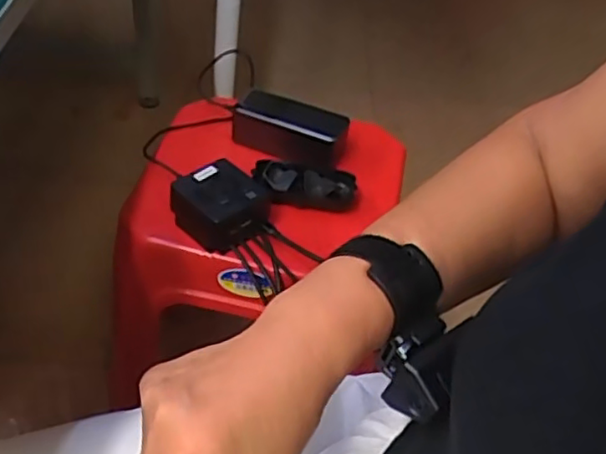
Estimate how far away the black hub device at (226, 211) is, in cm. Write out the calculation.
Opposite edges: (179, 227), (259, 183)
True span ≈ 9.3 cm
Span in pixels = √((259 − 179)² + (227 − 183)²) = 91 px
Focal length ≈ 640 px
Distance from the camera = focal length × true span ÷ span in pixels = 640 × 9.3 ÷ 91 = 65.4 cm
